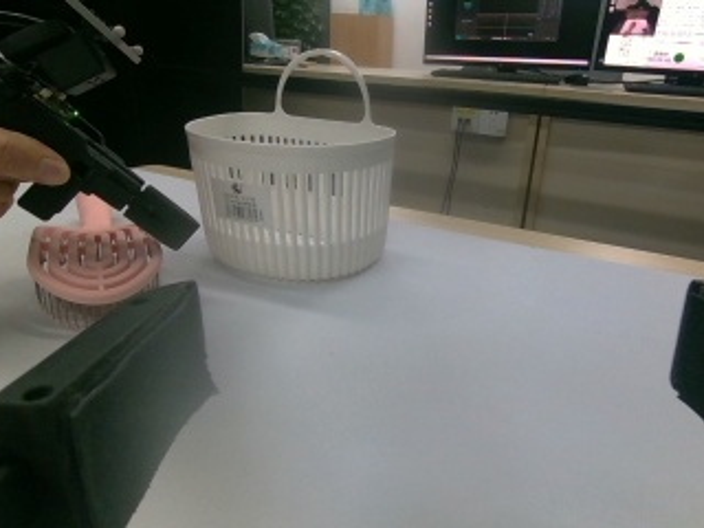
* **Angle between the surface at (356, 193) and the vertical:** 4 degrees
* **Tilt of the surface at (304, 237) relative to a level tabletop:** 89 degrees
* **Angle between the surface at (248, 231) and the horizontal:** 87 degrees
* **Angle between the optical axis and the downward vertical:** 65 degrees
